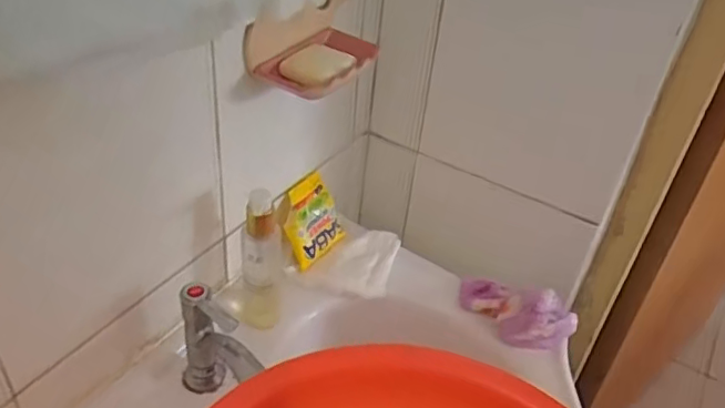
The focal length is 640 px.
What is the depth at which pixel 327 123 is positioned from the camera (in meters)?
0.84

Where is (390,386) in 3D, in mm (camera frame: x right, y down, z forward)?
(24, 157, 552)

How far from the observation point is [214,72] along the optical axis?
1.894 ft

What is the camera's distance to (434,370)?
55.0cm

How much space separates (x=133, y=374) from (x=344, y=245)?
302mm

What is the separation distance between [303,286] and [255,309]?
8.8 cm

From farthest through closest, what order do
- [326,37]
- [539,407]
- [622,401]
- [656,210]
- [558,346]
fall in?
[622,401] → [656,210] → [558,346] → [326,37] → [539,407]

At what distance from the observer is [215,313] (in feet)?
1.83

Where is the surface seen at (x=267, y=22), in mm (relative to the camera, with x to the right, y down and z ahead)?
(-88, -168, 595)

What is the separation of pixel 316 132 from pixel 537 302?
0.35 m

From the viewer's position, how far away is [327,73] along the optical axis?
626 millimetres

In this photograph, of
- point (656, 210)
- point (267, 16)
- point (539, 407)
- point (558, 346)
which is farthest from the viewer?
point (656, 210)

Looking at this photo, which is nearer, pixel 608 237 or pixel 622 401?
pixel 608 237

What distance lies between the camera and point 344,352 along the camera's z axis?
0.54 m

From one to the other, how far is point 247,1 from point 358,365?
32.8cm

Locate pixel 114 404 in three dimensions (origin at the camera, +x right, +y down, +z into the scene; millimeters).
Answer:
(-235, 189, 608)

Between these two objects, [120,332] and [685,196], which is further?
[685,196]

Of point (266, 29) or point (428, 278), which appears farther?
point (428, 278)

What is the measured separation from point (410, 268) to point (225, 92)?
336mm

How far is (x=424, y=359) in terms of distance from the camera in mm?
550

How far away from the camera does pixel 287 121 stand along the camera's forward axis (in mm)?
821

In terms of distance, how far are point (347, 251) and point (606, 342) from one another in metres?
0.43

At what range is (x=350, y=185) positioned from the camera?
0.96m
